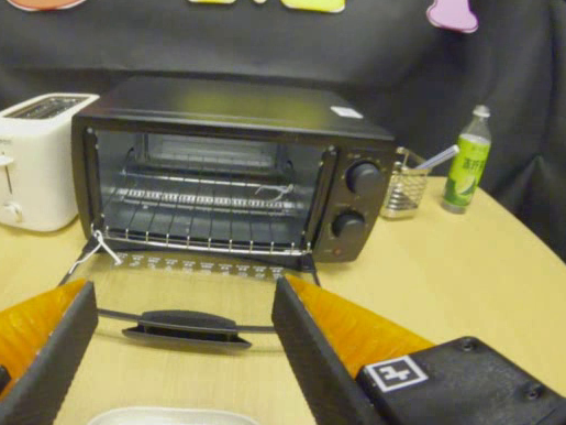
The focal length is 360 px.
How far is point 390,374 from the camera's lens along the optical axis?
0.269ft

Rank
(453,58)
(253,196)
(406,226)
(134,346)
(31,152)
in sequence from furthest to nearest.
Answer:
(453,58), (406,226), (253,196), (31,152), (134,346)

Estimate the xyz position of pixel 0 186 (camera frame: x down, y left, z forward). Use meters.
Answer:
(-0.024, 0.341, 0.341)

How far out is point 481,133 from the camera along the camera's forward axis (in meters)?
0.544

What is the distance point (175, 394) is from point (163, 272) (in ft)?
0.577

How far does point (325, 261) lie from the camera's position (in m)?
0.435

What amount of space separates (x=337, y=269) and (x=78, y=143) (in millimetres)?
345

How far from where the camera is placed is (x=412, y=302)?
403mm

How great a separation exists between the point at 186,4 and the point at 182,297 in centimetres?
62.9

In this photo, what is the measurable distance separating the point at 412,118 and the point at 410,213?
0.365m

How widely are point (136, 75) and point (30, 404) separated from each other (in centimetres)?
73.0

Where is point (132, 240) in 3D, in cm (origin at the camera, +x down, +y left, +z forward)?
(4.0, 16.8, 38.3)

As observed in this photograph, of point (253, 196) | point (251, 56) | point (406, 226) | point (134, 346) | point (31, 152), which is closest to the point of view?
point (134, 346)

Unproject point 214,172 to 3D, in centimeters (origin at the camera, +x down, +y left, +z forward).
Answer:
(-7.1, 10.4, 54.4)

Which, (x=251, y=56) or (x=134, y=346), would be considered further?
(x=251, y=56)

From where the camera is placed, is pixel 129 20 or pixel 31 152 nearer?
pixel 31 152

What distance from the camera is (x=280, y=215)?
0.468 meters

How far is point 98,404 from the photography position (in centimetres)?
23.1

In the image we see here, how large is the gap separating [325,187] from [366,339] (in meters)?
0.282

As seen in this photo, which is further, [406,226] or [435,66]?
[435,66]

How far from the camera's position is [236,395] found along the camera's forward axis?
0.274m

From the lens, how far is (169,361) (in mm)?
293

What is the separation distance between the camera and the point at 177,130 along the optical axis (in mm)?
316
